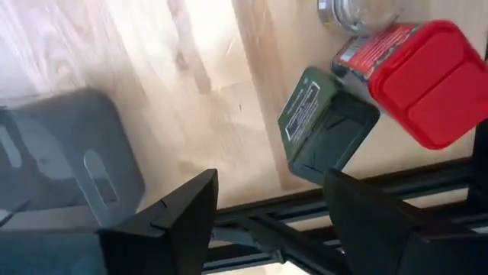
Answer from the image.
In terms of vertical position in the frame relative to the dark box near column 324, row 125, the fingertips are further down.
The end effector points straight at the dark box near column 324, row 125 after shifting 1.4 inches right and 0.6 inches up.
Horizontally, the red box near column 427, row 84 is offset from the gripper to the right.
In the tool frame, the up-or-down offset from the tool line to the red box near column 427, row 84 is 1.5 inches up.
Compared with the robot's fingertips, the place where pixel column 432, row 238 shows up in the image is lower.
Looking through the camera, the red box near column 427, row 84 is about 4.9 inches away.
